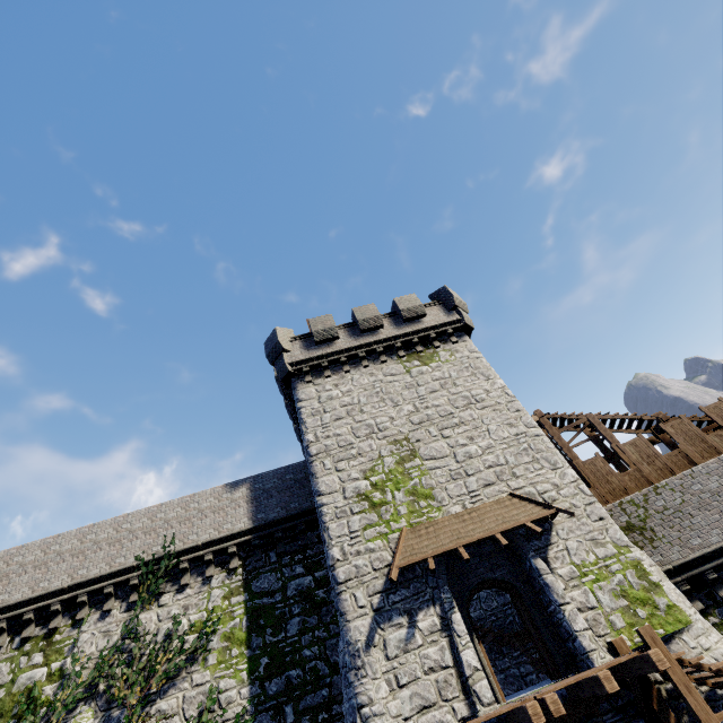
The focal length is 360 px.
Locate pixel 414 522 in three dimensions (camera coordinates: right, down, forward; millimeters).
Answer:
(1883, 5772, 12961)

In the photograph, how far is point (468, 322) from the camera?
1991 centimetres

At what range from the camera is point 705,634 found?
10219 millimetres

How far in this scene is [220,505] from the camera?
16.7 metres

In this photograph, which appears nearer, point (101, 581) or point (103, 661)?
point (103, 661)

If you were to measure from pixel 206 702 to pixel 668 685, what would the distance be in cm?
1398

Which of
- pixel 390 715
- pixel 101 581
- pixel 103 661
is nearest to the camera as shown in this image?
pixel 390 715

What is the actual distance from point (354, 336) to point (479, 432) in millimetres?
8265

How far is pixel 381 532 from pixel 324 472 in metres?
3.26

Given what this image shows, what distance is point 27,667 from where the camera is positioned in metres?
13.4

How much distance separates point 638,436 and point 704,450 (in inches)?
88.3

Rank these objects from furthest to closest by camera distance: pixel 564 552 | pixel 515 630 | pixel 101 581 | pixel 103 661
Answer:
pixel 515 630 → pixel 101 581 → pixel 103 661 → pixel 564 552

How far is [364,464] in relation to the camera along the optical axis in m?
14.8

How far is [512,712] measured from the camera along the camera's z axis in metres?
8.98

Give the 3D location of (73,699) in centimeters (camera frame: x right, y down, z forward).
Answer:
(-979, 1152, 1231)

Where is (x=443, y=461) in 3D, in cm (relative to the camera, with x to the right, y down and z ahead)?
(330, 403, 1455)

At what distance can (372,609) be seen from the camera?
36.8 feet

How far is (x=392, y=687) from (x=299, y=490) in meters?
8.40

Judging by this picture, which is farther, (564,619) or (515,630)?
(515,630)

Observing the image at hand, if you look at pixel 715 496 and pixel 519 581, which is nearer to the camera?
pixel 519 581

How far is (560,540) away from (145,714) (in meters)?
15.2

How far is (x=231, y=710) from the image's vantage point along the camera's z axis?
12.1 metres

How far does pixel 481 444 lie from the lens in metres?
14.9
